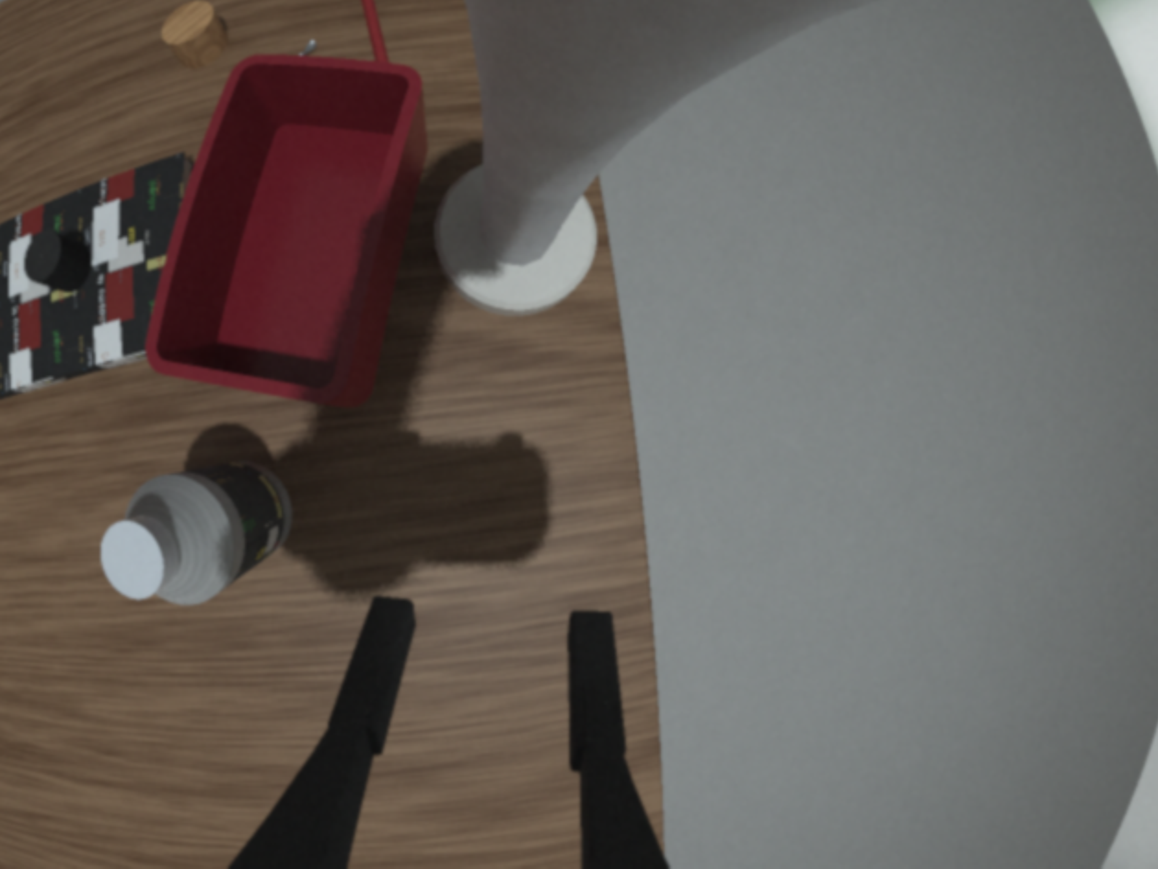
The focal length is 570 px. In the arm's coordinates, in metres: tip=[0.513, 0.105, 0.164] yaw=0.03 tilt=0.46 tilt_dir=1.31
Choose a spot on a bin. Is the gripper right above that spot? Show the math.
Bin: at (293, 229)
Where the gripper would land: (474, 516)
Offset right in the picture ≈ -0.116 m
Offset up in the picture ≈ 0.159 m
Picture right, in the arm's axes = (cos(yaw), sin(yaw)) = (cos(0.03), sin(0.03)) = (1.000, 0.030)
Picture up, in the arm's axes = (-sin(yaw), cos(yaw)) = (-0.030, 1.000)
Move = offset right · picture right + offset up · picture up = -0.116 · (1.000, 0.030) + 0.159 · (-0.030, 1.000) = (-0.121, 0.156) m
Goal = tip + move = (0.513, 0.105) + (-0.121, 0.156) = (0.392, 0.261) m
Distance to move = √((-0.121)² + 0.156²) = 0.197 m
Lined up (within 0.02 m)? 0.197 ≥ 0.02, so no
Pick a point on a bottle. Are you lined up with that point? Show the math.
Bottle: at (196, 532)
Where the gripper would land: (474, 516)
Offset right in the picture ≈ -0.116 m
Offset up in the picture ≈ 0.002 m
Picture right, in the arm's axes = (cos(yaw), sin(yaw)) = (cos(0.03), sin(0.03)) = (1.000, 0.030)
Picture up, in the arm's axes = (-sin(yaw), cos(yaw)) = (-0.030, 1.000)
Move = offset right · picture right + offset up · picture up = -0.116 · (1.000, 0.030) + 0.002 · (-0.030, 1.000) = (-0.116, -0.001) m
Goal = tip + move = (0.513, 0.105) + (-0.116, -0.001) = (0.397, 0.104) m
Distance to move = √((-0.116)² + (-0.001)²) = 0.116 m
Lined up (within 0.02 m)? 0.116 ≥ 0.02, so no
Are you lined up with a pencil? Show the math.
Pencil: at (372, 24)
Where the gripper would land: (474, 516)
Offset right in the picture ≈ -0.090 m
Offset up in the picture ≈ 0.306 m
Picture right, in the arm's axes = (cos(yaw), sin(yaw)) = (cos(0.03), sin(0.03)) = (1.000, 0.030)
Picture up, in the arm's axes = (-sin(yaw), cos(yaw)) = (-0.030, 1.000)
Move = offset right · picture right + offset up · picture up = -0.090 · (1.000, 0.030) + 0.306 · (-0.030, 1.000) = (-0.099, 0.303) m
Goal = tip + move = (0.513, 0.105) + (-0.099, 0.303) = (0.414, 0.408) m
Distance to move = √((-0.099)² + 0.303²) = 0.319 m
Lined up (within 0.02 m)? 0.319 ≥ 0.02, so no
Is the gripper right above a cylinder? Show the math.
Cylinder: at (57, 262)
Where the gripper would land: (474, 516)
Offset right in the picture ≈ -0.251 m
Offset up in the picture ≈ 0.131 m
Picture right, in the arm's axes = (cos(yaw), sin(yaw)) = (cos(0.03), sin(0.03)) = (1.000, 0.030)
Picture up, in the arm's axes = (-sin(yaw), cos(yaw)) = (-0.030, 1.000)
Move = offset right · picture right + offset up · picture up = -0.251 · (1.000, 0.030) + 0.131 · (-0.030, 1.000) = (-0.255, 0.123) m
Goal = tip + move = (0.513, 0.105) + (-0.255, 0.123) = (0.258, 0.228) m
Distance to move = √((-0.255)² + 0.123²) = 0.283 m
Lined up (within 0.02 m)? 0.283 ≥ 0.02, so no
